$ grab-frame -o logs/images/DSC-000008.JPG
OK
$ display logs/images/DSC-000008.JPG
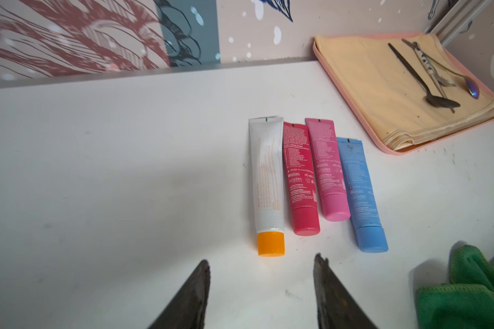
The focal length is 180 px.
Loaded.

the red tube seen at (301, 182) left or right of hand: right
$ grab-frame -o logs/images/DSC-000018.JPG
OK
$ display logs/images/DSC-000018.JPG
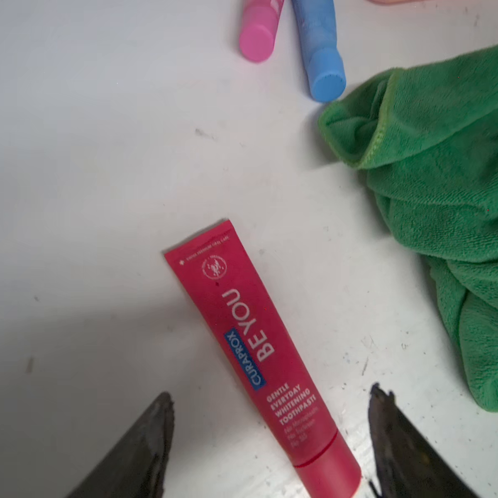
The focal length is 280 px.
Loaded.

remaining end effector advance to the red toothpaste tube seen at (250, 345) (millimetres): 49
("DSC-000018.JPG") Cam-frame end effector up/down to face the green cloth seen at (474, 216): up
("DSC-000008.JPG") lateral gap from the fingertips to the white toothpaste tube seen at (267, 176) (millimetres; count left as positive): -10
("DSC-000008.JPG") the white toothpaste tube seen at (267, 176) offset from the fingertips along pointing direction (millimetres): 122
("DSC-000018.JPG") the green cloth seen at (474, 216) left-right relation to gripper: right
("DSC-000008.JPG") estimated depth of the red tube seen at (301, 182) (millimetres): 218
